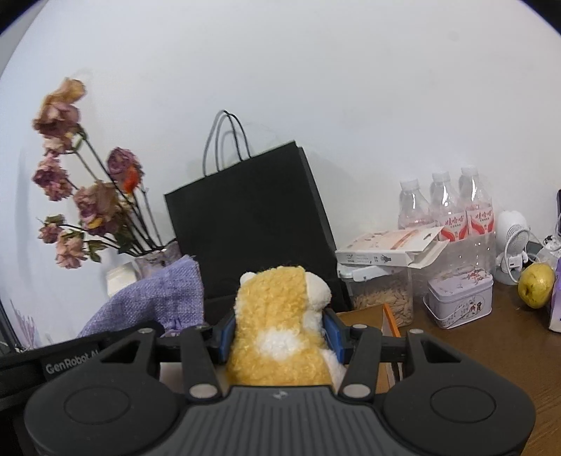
The camera depth at the point at (221, 72) is 422 millimetres.
From where the picture was taken, the point at (294, 184) is about 345 millimetres away.
The front-to-back separation from the point at (483, 318) back to the point at (376, 192) is 123 millimetres.
The point at (275, 374) appears at a camera distance of 90 millimetres.
Measured from the camera, the point at (180, 221) is 418 millimetres away.
